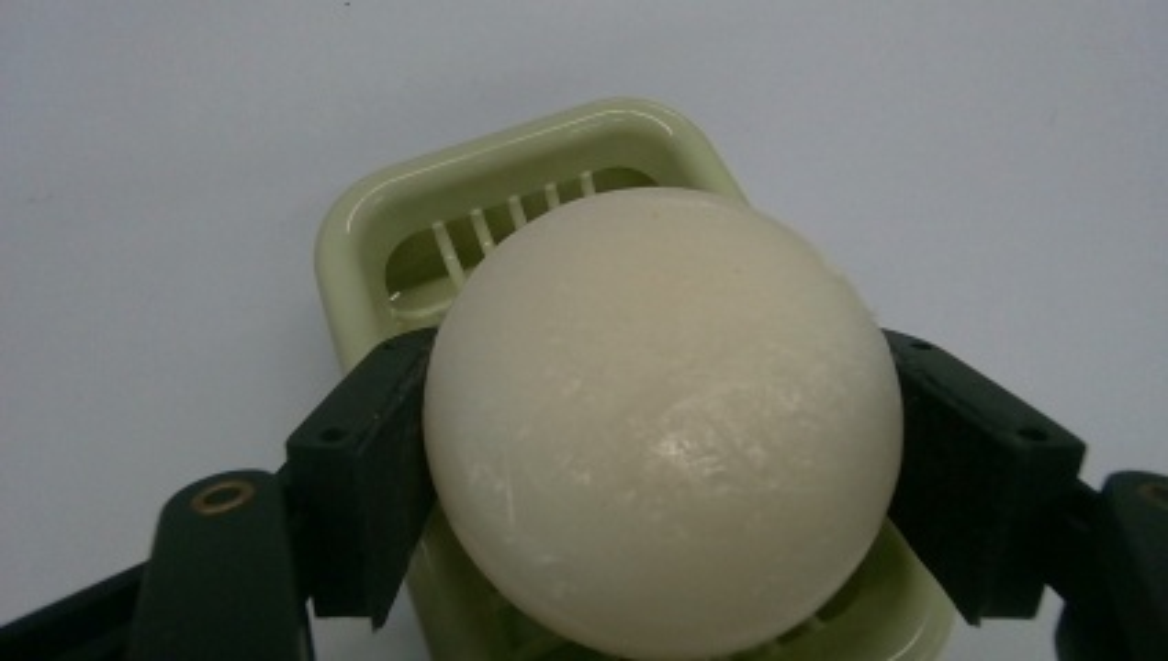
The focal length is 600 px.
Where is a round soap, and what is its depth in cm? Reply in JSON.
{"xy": [662, 392], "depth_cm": 6.8}
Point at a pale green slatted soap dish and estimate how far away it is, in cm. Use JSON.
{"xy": [422, 216], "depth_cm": 12.6}
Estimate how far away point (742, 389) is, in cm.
6.9
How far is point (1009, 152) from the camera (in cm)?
16.8
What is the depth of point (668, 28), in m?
0.18
